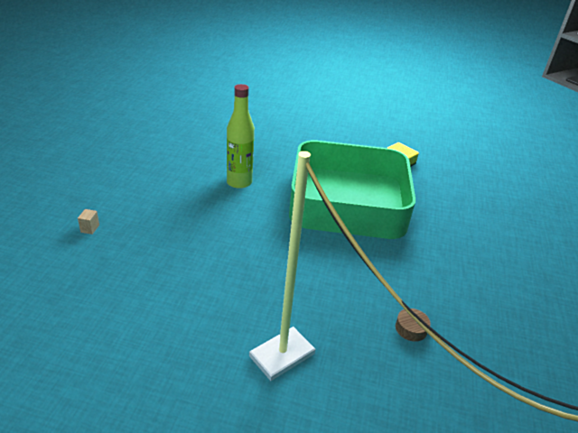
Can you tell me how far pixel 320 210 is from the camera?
1045 millimetres

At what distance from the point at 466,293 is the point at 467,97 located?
919mm

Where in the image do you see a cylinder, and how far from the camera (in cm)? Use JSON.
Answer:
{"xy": [410, 326], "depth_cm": 85.7}

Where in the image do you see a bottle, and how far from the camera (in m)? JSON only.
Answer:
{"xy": [240, 141], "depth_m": 1.102}

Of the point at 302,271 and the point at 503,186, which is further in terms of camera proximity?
the point at 503,186

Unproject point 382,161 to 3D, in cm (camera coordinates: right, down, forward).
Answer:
(22.1, -12.9, 123.5)

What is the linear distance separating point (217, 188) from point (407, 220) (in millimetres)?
424

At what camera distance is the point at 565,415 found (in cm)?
43.5

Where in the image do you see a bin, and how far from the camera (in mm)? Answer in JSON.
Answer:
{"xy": [358, 184], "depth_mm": 1220}

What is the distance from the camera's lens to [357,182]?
4.020 ft

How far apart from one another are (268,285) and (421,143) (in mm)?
693

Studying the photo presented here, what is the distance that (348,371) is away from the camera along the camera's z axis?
2.631 feet

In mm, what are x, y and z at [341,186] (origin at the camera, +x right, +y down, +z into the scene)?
(122, -70, 1208)

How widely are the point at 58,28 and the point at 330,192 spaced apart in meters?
1.401

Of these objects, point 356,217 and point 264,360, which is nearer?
point 264,360

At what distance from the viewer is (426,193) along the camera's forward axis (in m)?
1.217

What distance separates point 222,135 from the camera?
136.4cm

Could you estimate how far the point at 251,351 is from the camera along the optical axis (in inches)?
31.40

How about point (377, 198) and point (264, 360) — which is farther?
point (377, 198)

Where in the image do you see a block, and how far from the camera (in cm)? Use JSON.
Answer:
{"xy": [88, 221], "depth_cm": 98.8}

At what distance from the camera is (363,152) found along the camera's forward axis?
1225mm
